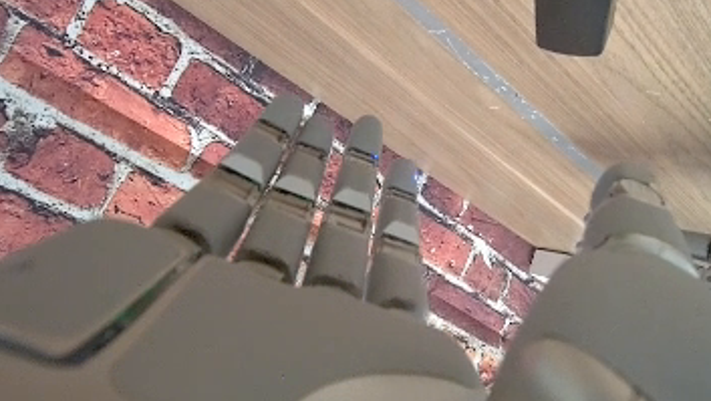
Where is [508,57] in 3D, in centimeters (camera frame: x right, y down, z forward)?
(11.0, -9.4, 30.8)

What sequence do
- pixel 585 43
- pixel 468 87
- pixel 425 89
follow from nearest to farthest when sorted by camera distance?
pixel 585 43 < pixel 468 87 < pixel 425 89

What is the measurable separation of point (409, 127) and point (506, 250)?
0.327 m

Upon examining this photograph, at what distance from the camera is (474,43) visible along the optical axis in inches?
12.21

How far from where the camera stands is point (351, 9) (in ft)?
1.112

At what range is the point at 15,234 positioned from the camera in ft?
1.470

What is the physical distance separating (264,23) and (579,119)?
29.1 cm

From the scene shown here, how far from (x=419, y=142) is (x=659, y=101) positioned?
0.284m

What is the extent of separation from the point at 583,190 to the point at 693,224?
10.6 centimetres

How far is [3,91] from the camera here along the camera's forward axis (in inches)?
17.24

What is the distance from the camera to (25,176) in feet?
1.470

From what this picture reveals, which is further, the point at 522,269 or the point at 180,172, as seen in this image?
the point at 522,269

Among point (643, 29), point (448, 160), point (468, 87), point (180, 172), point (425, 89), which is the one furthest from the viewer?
point (448, 160)

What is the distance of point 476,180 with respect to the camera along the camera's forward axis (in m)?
0.570

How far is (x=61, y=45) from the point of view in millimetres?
445

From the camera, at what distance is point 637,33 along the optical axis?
236mm

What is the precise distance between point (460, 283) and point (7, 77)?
23.34 inches

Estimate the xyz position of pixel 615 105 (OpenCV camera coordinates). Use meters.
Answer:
(0.187, -0.063, 0.304)

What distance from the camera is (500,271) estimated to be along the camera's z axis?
72.4cm

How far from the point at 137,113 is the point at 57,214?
0.382 feet

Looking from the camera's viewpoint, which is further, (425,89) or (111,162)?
(111,162)

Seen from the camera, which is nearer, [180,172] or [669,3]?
[669,3]

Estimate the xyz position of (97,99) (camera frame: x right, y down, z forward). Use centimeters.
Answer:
(-25.5, -9.4, 46.7)
